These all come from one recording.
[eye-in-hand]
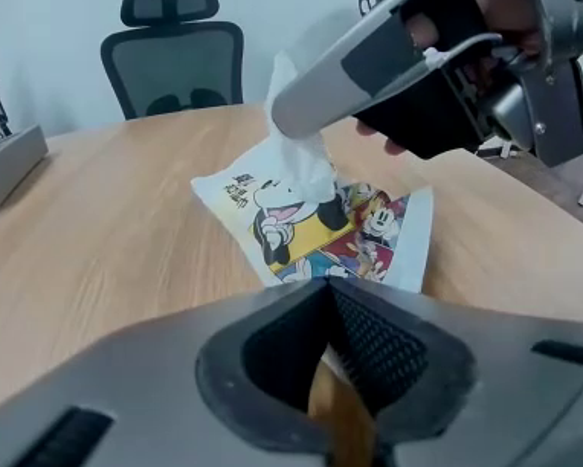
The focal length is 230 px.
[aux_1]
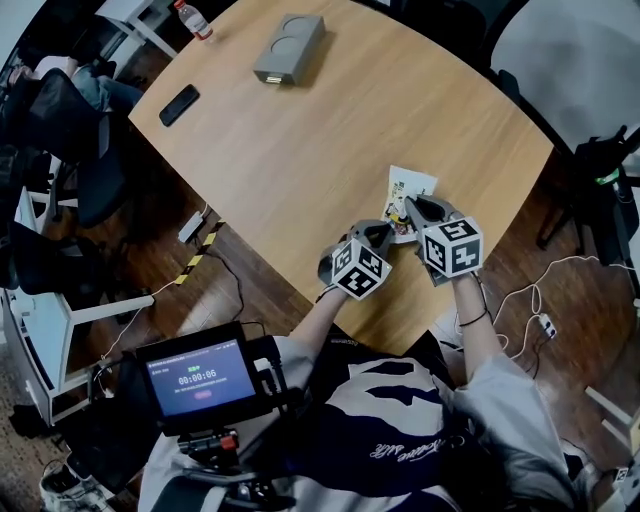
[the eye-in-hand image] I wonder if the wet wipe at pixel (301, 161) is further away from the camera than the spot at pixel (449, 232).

No

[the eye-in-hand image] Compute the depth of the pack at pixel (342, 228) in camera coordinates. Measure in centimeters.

11.8 centimeters

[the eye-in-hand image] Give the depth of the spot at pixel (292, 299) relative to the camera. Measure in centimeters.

9.6 centimeters

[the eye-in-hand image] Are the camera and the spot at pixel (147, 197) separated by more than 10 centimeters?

Yes

